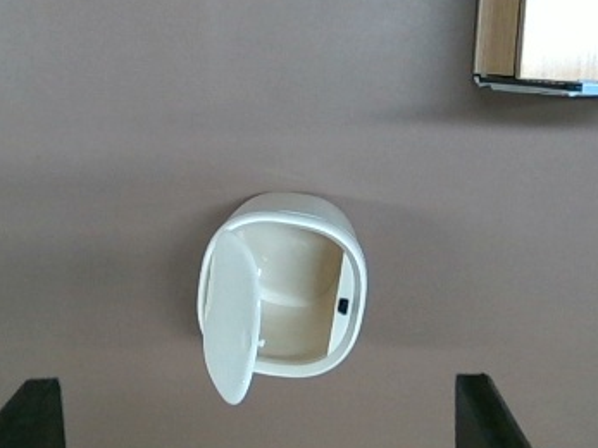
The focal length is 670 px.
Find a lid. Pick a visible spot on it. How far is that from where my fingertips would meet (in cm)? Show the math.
Where the fingertips would meet: pixel (265, 370), depth: about 15.5 cm
Lid: pixel (233, 312), depth: about 51.2 cm
Forward = object depth - fingertip depth = 51.2 - 15.5 = 35.7 cm
Right of the fingertips: about -4.7 cm
Down from the fingertips: about 7.8 cm
Distance = sqrt(forward^2 + right^2 + down^2) = sqrt(35.7^2 + (-4.7)^2 + 7.8^2) = 36.8 cm
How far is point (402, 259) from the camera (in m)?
0.660
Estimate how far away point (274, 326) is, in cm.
60.5
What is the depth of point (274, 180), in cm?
65.5
